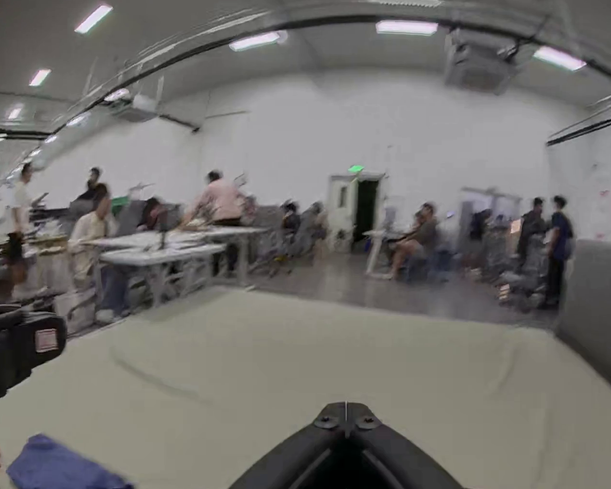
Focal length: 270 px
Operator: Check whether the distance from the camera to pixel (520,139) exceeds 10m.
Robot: no
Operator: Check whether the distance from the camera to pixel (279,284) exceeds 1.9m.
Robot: yes
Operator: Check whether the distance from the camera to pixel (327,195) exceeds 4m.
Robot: yes
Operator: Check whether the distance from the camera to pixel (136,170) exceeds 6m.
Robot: yes
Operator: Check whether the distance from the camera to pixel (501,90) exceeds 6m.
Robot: no
